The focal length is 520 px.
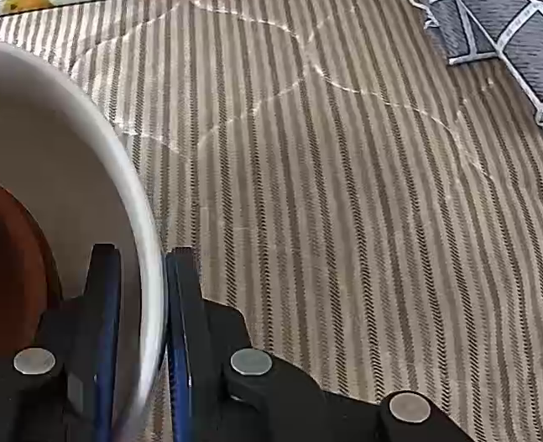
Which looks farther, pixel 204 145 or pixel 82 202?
pixel 204 145

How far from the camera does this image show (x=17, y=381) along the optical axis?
2.80 inches

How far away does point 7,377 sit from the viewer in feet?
0.23

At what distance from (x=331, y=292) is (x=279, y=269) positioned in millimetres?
27

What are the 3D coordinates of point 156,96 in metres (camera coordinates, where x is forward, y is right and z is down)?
(0.287, -0.066, -0.072)

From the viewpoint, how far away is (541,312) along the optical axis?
0.765 feet

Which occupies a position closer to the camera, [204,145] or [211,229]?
[211,229]

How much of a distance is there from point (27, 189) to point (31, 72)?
0.04 meters

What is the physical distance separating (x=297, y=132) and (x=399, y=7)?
4.99 inches

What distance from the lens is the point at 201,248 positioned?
24.6 centimetres

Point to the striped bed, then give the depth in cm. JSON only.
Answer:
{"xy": [426, 229], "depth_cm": 25.2}

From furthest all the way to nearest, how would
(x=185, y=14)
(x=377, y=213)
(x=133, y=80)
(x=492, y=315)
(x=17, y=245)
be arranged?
(x=185, y=14) > (x=133, y=80) > (x=377, y=213) > (x=492, y=315) > (x=17, y=245)

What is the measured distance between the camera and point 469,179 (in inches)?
10.41

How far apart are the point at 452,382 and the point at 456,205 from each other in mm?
89

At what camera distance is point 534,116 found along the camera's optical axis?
0.28 meters

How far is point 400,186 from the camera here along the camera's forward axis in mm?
262

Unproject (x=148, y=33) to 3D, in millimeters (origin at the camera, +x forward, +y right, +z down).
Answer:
(308, -76, -120)

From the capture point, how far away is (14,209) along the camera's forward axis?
10.2 centimetres
